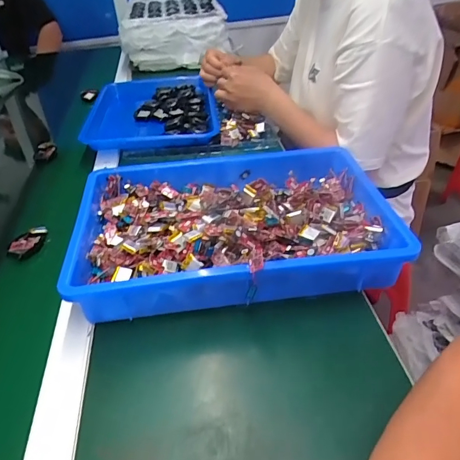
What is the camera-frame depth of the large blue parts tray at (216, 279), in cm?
53.2
